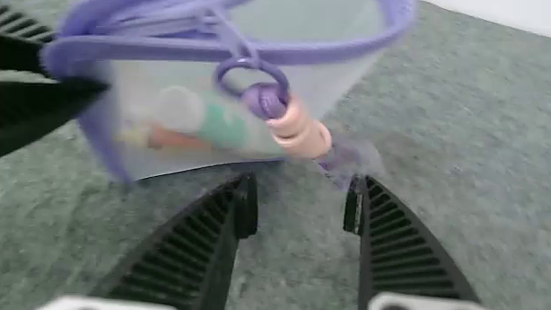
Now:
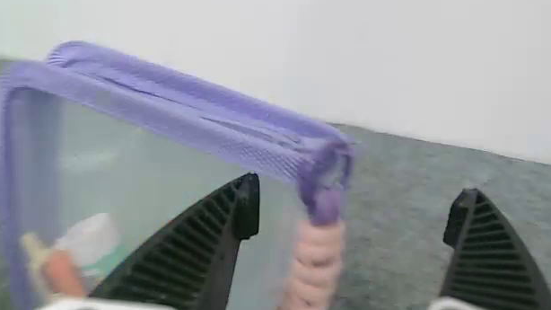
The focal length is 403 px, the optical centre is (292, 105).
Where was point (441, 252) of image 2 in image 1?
[493, 130]
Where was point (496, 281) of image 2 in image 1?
on the gripper
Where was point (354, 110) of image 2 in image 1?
out of view
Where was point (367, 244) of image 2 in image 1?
[421, 114]
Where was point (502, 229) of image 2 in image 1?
on the gripper
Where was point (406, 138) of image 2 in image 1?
[477, 19]
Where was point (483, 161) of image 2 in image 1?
out of view
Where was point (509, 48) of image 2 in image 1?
out of view
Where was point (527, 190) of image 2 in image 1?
out of view
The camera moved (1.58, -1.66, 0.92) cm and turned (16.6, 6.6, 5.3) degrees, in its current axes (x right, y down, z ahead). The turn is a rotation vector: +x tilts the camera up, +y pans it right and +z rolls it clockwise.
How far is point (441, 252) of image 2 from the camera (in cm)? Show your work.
Same point in image 1: (493, 130)
Lens distortion: small
Corrected for the turn = (493, 130) rotated by (-16.6, -6.6, -5.3) degrees = (454, 231)
Disparity in y = 231 - 252 = -21 px
Pixels from centre = 231 - 105 = 126 px
Depth = (focal length * move down - pixels from centre * move ahead) / disparity = (403 * (-1.66) - 126 * 0.92) / (-21) = (-668.98 - 115.92) / (-21) = -784.9 / (-21) = 37.4 cm
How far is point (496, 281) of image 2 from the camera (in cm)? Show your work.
Same point in image 1: it moves with the camera, so can't triangulate
Estimated depth: about 8.3 cm
